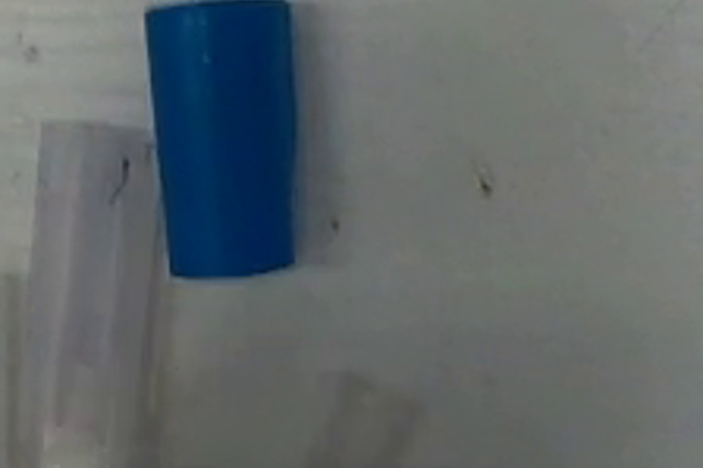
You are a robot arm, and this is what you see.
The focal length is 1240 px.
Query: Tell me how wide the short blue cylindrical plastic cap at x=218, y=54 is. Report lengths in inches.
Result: 0.6 inches.
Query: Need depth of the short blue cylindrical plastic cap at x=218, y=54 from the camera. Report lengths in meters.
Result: 0.133 meters.
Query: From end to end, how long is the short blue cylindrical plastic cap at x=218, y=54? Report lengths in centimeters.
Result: 3.0 centimeters.
